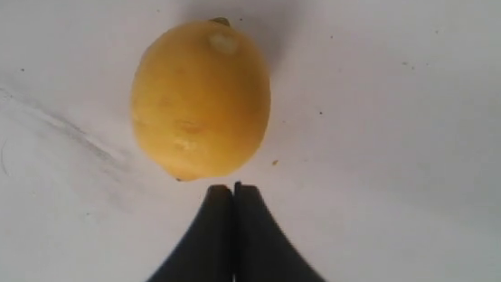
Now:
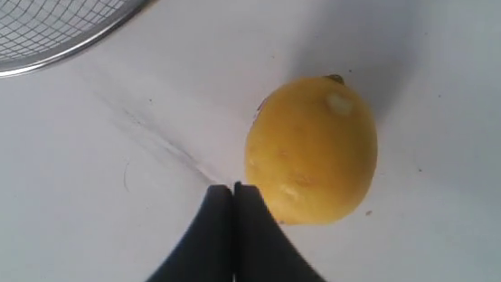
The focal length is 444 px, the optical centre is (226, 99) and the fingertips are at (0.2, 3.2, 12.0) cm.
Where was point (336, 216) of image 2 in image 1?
[234, 164]
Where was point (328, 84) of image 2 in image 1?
[211, 25]
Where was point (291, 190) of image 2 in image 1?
[180, 139]
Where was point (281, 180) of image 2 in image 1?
[168, 130]
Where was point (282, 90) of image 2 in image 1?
[162, 36]
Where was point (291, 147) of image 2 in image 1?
[174, 92]
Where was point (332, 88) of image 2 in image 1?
[215, 28]
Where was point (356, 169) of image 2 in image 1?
[246, 108]
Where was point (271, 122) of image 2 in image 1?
[151, 68]
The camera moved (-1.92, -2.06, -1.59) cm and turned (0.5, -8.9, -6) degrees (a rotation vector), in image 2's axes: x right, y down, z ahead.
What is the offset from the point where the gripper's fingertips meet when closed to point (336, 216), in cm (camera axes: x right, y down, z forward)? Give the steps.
In image 1: (234, 164)
Lens distortion: small
Without the rotation = (234, 164) rotated by (-0.5, 8.9, 6) degrees = (296, 173)
Disparity in y = 173 - 216 = -43 px
Pixels from centre = 173 - 99 = 74 px
Depth = (focal length × move down - pixels from centre × move ahead) / disparity = (444 × (-2.06) - 74 × (-1.59)) / (-43) = (-914.64 - (-117.66)) / (-43) = -796.98 / (-43) = 18.5 cm
Right of the camera = (x - centre x) × depth / focal length = (336 - 226) × 18.5 / 444 = 4.6 cm
Down from the camera = (y - centre y) × depth / focal length = (216 - 99) × 18.5 / 444 = 4.9 cm
From the fingertips = (right, down, depth) - fingertips = (4.6, 4.9, 18.5) - (0.2, 3.2, 12.0) = (4.4, 1.7, 6.5) cm
Between the fingers? no
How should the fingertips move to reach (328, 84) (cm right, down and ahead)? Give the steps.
In image 1: (211, 25)
Lens distortion: small
Without the rotation = (211, 25) rotated by (-0.5, 8.9, 6) degrees = (288, 31)
Disparity in y = 31 - 84 = -53 px
Pixels from centre = 31 - 99 = -68 px
Depth = (focal length × move down - pixels from centre × move ahead) / disparity = (444 × (-2.06) - (-68) × (-1.59)) / (-53) = (-914.64 - 108.12) / (-53) = -1022.76 / (-53) = 19.3 cm
Right of the camera = (x - centre x) × depth / focal length = (328 - 226) × 19.3 / 444 = 4.4 cm
Down from the camera = (y - centre y) × depth / focal length = (84 - 99) × 19.3 / 444 = -0.7 cm
From the fingertips = (right, down, depth) - fingertips = (4.4, -0.7, 19.3) - (0.2, 3.2, 12.0) = (4.2, -3.9, 7.3) cm
Between the fingers? no
